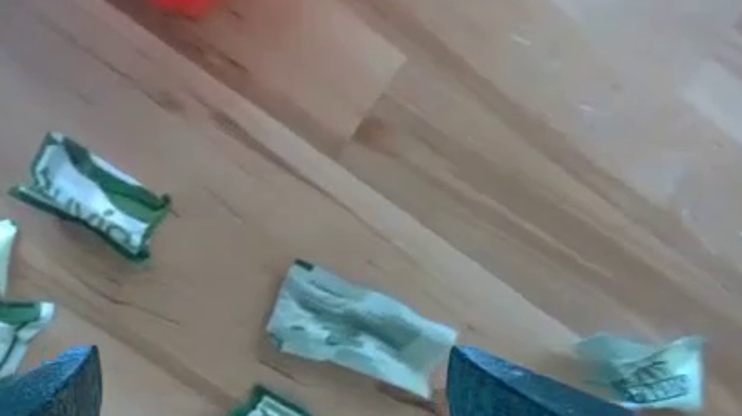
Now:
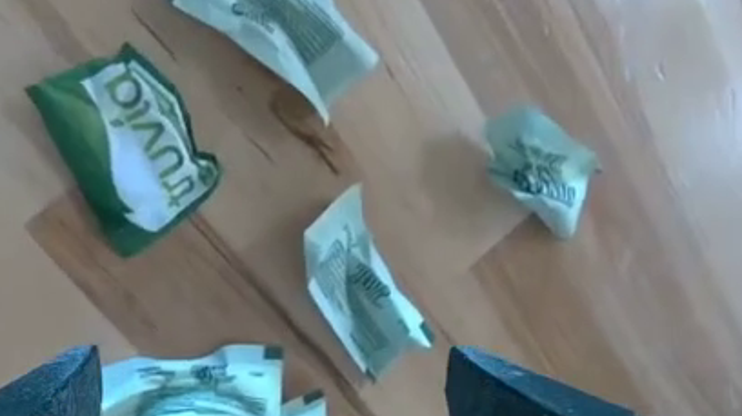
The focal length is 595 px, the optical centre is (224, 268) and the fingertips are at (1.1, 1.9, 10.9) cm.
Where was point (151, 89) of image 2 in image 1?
out of view
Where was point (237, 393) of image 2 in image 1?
out of view
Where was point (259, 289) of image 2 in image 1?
out of view
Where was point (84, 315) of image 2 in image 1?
out of view
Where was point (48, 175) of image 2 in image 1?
out of view
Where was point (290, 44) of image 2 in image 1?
[380, 346]
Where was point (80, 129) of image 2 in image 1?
out of view
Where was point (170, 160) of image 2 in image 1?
out of view
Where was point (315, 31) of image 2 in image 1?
[398, 332]
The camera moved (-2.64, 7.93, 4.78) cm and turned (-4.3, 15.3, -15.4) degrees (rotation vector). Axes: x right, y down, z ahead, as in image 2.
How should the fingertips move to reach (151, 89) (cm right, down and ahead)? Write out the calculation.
Same point in image 1: out of view, so can't triangulate
Depth by eye ~ 15.5 cm
Right of the camera = (x - centre x) * depth / focal length = (151 - 224) * 15.5 / 595 = -1.9 cm
Down from the camera = (y - centre y) * depth / focal length = (89 - 268) * 15.5 / 595 = -4.7 cm
Offset = (right, down, depth) - fingertips = (-1.9, -4.7, 15.5) - (1.1, 1.9, 10.9) = (-3.0, -6.6, 4.6) cm
Would closing now pinch that exact spot? no
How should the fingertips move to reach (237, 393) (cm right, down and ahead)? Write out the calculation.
Same point in image 1: out of view, so can't triangulate
Depth by eye ~ 17.4 cm
Right of the camera = (x - centre x) * depth / focal length = (237 - 224) * 17.4 / 595 = 0.4 cm
Down from the camera = (y - centre y) * depth / focal length = (393 - 268) * 17.4 / 595 = 3.7 cm
Offset = (right, down, depth) - fingertips = (0.4, 3.7, 17.4) - (1.1, 1.9, 10.9) = (-0.7, 1.8, 6.5) cm
Would closing now pinch that exact spot? no
